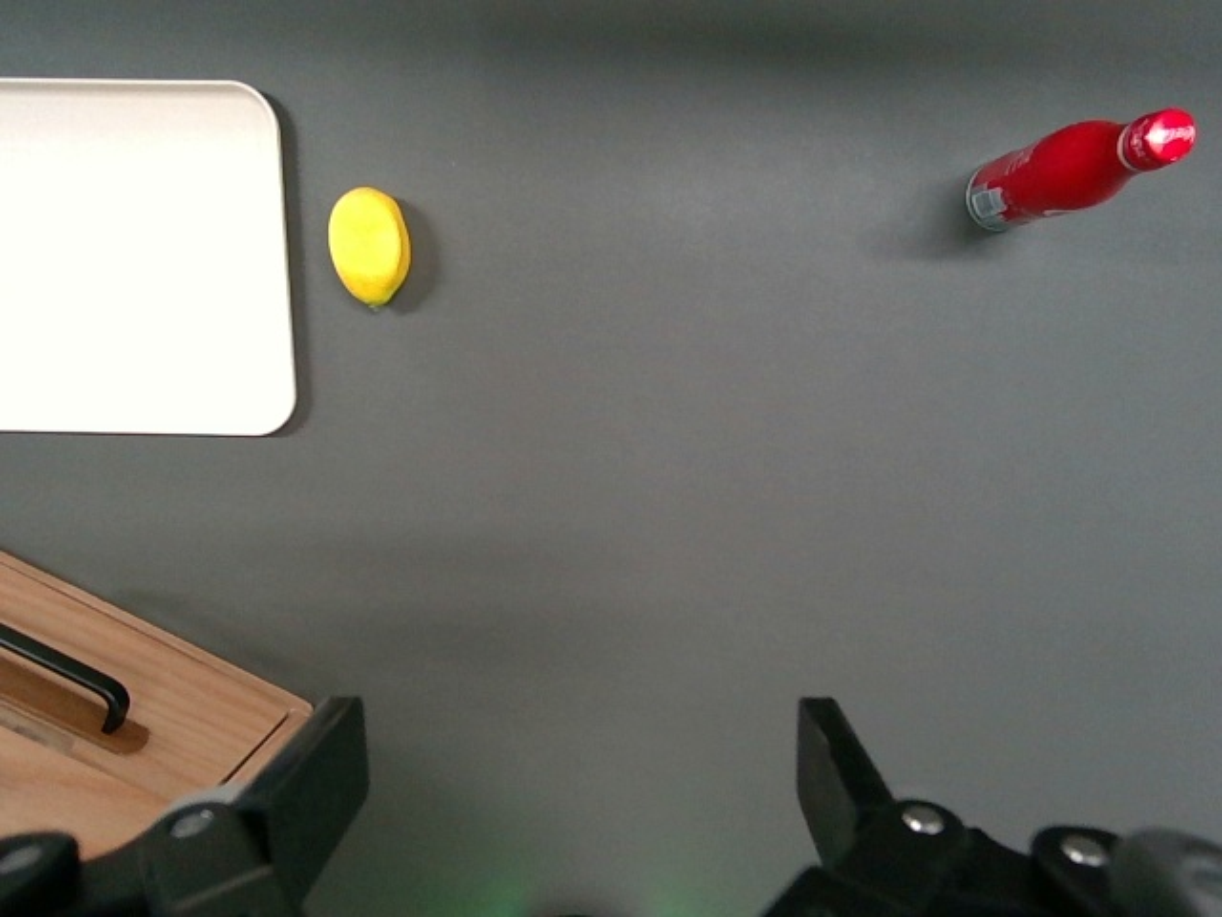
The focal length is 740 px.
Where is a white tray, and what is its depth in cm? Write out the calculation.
Location: (146, 319)
Endpoints: (147, 83), (147, 432)
Apparent size = 432 - 83 = 349 px
Real size ≈ 27.2 cm
Distance from the camera = focal length · real size / apparent size = 740 · 27.2 / 349 = 57.7 cm
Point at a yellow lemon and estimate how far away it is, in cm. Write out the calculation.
Location: (367, 230)
Endpoints: (369, 188), (369, 304)
Apparent size = 304 - 188 = 116 px
Real size ≈ 8.4 cm
Distance from the camera = focal length · real size / apparent size = 740 · 8.4 / 116 = 53.6 cm
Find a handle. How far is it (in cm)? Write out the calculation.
Location: (14, 640)
Endpoints: (17, 630), (125, 718)
Apparent size = √((125 - 17)² + (718 - 630)²) = 139 px
Real size ≈ 9.6 cm
Distance from the camera = focal length · real size / apparent size = 740 · 9.6 / 139 = 51.1 cm
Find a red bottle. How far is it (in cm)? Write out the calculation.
Location: (1072, 170)
Endpoints: (1070, 127), (1092, 204)
Apparent size = √((1092 - 1070)² + (204 - 127)²) = 80 px
Real size ≈ 4.8 cm
Distance from the camera = focal length · real size / apparent size = 740 · 4.8 / 80 = 44.4 cm
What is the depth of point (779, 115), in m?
0.56
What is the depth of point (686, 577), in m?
0.62
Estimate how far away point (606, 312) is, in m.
0.58
